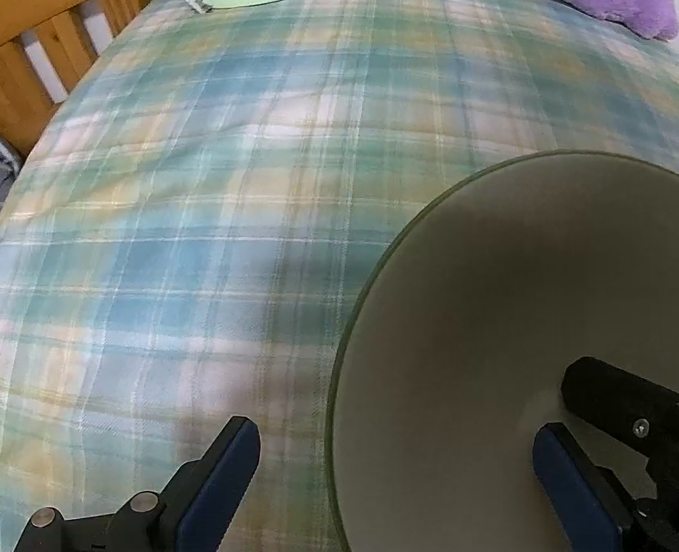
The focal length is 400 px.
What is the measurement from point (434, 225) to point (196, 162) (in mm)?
186

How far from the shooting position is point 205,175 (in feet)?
0.704

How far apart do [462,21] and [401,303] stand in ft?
1.127

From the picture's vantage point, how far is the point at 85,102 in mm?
271

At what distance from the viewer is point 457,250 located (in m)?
0.083

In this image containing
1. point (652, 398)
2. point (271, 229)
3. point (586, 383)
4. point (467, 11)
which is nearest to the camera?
point (652, 398)

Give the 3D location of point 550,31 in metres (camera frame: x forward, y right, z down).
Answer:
(0.303, 0.200, -0.257)

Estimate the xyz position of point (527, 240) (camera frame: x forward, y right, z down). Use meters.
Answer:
(0.089, 0.045, -0.010)

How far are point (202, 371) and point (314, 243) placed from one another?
0.079 meters

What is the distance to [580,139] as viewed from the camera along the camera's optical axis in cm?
22.4

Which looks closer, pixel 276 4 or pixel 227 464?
pixel 227 464

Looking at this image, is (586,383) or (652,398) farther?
(586,383)

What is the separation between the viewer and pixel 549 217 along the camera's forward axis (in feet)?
0.283

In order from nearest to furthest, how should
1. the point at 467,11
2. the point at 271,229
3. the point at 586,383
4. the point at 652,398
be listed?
1. the point at 652,398
2. the point at 586,383
3. the point at 271,229
4. the point at 467,11

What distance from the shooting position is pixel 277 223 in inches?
7.71

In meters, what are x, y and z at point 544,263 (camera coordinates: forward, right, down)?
(0.092, 0.053, -0.004)

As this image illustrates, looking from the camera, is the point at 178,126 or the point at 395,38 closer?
the point at 178,126

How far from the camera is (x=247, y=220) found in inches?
7.80

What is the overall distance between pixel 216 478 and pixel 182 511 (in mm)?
14

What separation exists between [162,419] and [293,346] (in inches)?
2.71

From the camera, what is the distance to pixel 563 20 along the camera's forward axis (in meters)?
0.322

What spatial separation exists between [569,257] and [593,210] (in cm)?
1.5

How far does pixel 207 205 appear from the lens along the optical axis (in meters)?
0.204
